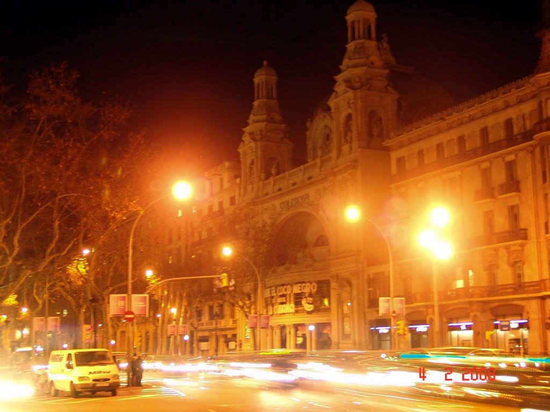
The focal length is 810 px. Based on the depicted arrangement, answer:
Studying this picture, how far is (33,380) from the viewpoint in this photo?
107ft

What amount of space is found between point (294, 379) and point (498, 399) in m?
13.2

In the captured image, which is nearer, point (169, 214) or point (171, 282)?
point (169, 214)

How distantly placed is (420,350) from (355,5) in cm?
4798

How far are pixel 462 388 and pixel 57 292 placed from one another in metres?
50.5

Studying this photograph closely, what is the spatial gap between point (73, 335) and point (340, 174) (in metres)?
29.8

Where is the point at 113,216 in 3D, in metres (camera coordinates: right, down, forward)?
(-7.45, 0.48, 37.06)

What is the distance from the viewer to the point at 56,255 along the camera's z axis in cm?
3450

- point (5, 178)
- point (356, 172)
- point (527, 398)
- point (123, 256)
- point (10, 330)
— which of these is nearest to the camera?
point (527, 398)

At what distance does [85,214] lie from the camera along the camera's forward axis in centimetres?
3644

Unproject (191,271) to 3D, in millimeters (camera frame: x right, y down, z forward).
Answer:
(-8193, 6401, 79000)

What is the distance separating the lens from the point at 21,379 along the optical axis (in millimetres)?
42781

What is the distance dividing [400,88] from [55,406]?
57193 mm

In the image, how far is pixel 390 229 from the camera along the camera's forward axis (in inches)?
2613

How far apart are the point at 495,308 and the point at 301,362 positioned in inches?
978

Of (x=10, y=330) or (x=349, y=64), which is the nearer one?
(x=10, y=330)

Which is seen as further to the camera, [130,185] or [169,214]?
[169,214]

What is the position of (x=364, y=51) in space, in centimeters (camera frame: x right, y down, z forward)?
(795, -1365, 7119)

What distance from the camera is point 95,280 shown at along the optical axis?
53.1 meters

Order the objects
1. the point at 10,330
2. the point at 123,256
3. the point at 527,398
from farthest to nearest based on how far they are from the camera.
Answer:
the point at 10,330
the point at 123,256
the point at 527,398

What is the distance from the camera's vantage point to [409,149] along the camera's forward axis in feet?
213

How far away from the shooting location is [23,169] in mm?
32219

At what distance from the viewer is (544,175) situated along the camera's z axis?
5100cm
